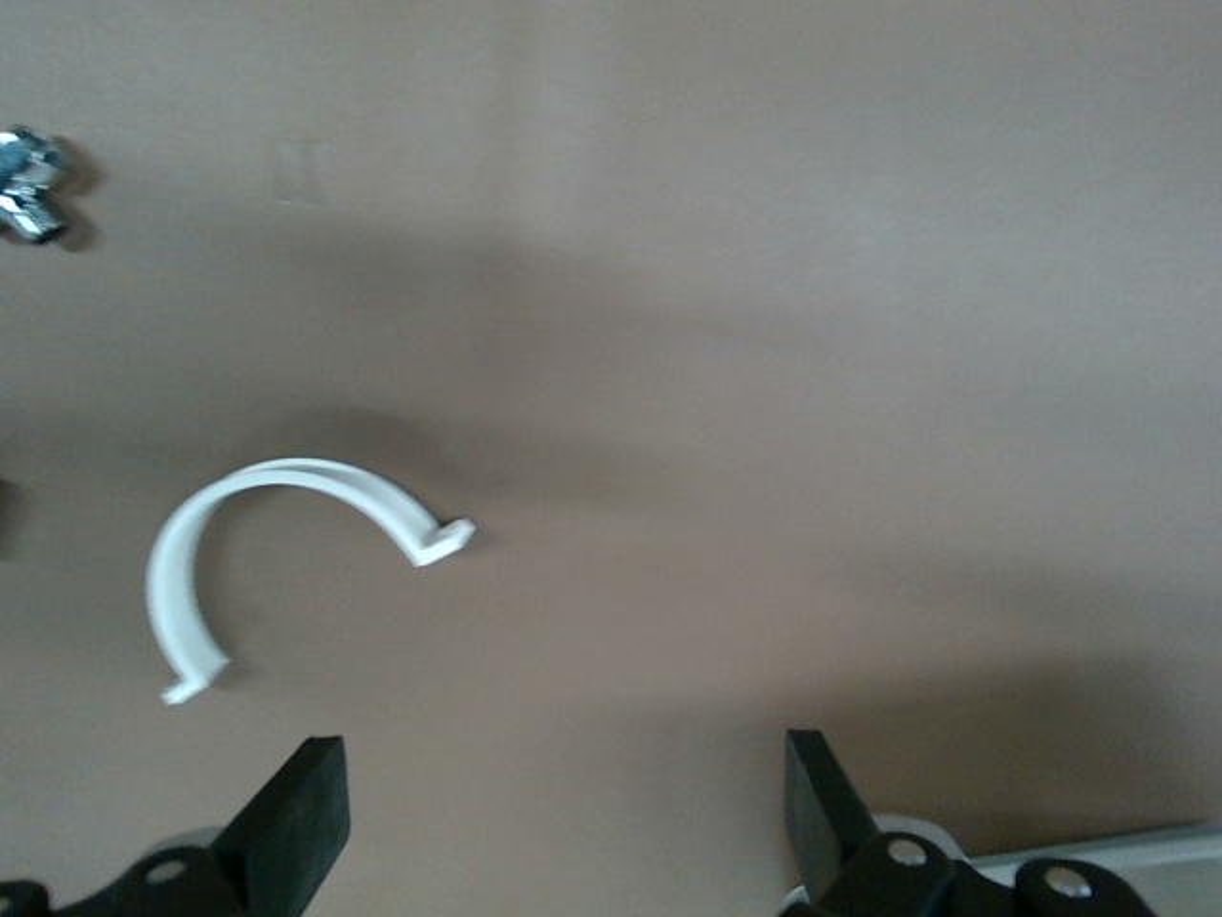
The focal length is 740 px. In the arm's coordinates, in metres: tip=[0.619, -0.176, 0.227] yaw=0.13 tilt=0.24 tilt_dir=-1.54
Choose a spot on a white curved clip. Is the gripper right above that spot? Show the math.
White curved clip: pixel (176, 572)
Spot straight below the gripper: (606, 442)
Gap right in the picture ≈ -0.236 m
Gap up in the picture ≈ -0.067 m
Picture right, in the arm's axes = (cos(yaw), sin(yaw)) = (cos(0.13), sin(0.13)) = (0.992, 0.130)
Picture up, in the arm's axes = (-sin(yaw), cos(yaw)) = (-0.130, 0.992)
Move = gap right * picture right + gap up * picture up = -0.236 * (0.992, 0.130) + (-0.067) * (-0.130, 0.992) = (-0.225, -0.097) m
New position = tip + move = (0.619, -0.176) + (-0.225, -0.097) = (0.394, -0.273) m
Length of the move = sqrt((-0.225)^2 + (-0.097)^2) = 0.245 m
Lined up (within 0.02 m)? 0.245 >= 0.02, so no
